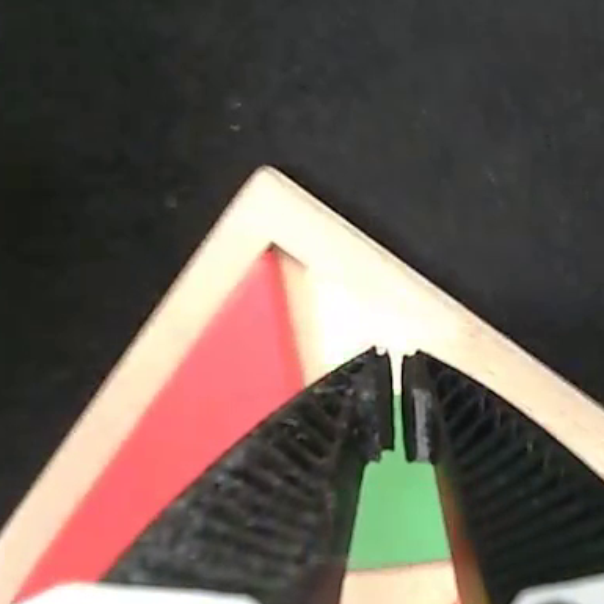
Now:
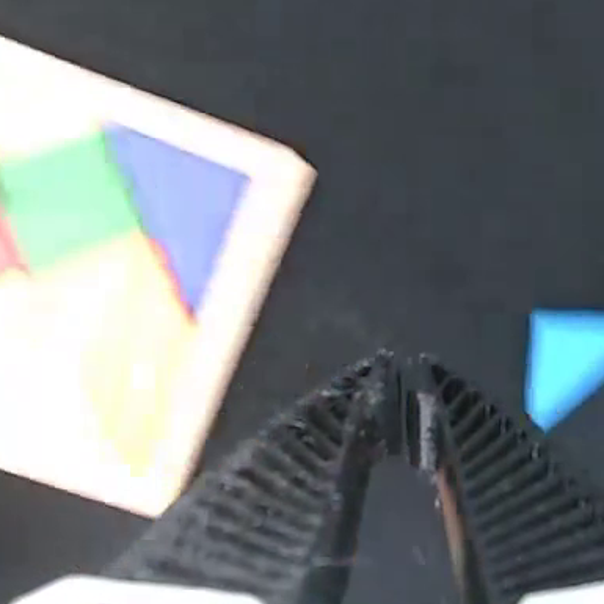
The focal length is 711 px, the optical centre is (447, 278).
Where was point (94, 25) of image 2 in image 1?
[539, 292]
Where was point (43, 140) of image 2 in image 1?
hidden
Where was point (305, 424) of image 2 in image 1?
on the gripper
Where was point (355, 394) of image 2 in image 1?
on the gripper
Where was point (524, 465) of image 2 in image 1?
on the gripper
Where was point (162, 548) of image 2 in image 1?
on the gripper
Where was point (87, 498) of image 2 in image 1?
out of view
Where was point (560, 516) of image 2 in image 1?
on the gripper
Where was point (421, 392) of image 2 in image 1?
on the gripper
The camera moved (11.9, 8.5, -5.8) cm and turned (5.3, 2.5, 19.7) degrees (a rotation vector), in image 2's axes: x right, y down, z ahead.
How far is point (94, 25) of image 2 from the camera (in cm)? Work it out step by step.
Match in image 1: (539, 292)
Lens distortion: small
With the camera's turn undone = (539, 292) rotated by (-5.3, -2.5, -19.7) degrees = (519, 330)
Parallax in x = 519 - 94 = 425 px
Pixels from centre = 519 - 447 = 72 px
Depth = (focal length * move right - pixels from centre * move ahead) / parallax = (711 * 11.9 - 72 * (-5.8)) / 425 = (8460.9 - (-417.6)) / 425 = 8878.5 / 425 = 20.9 cm
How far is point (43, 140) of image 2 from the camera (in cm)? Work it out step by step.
Match in image 1: hidden, so can't triangulate
Estimated depth: about 20.9 cm
